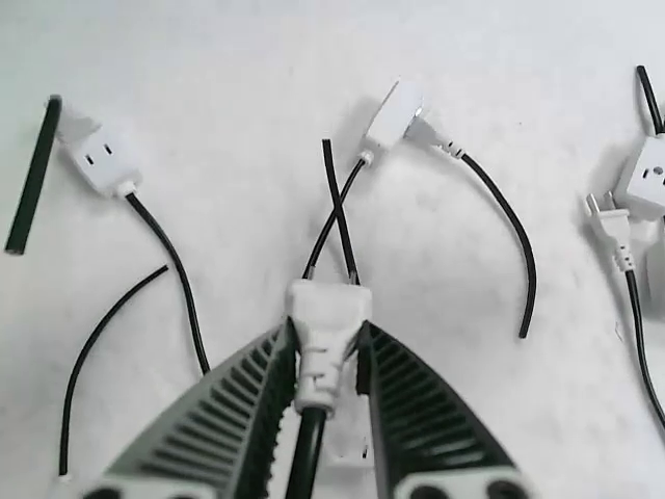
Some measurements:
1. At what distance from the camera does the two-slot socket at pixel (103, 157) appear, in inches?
10.6
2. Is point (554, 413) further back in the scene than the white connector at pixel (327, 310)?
Yep.
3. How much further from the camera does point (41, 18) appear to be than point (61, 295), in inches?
1.8
